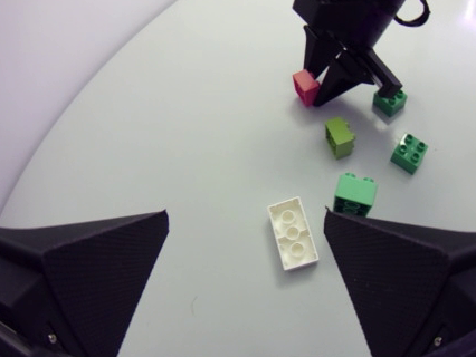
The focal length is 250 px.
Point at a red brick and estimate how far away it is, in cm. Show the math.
Location: (306, 86)
Edge pixels: (299, 71), (314, 100)
Span in the image = √((314 - 299)² + (100 - 71)²) = 33 px
Physical span ≈ 3.9 cm
Distance from the camera = focal length × physical span / span in the image = 250 × 3.9 / 33 = 29.5 cm
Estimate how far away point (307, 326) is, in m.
0.185
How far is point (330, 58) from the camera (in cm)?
28.8
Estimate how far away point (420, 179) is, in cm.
22.0
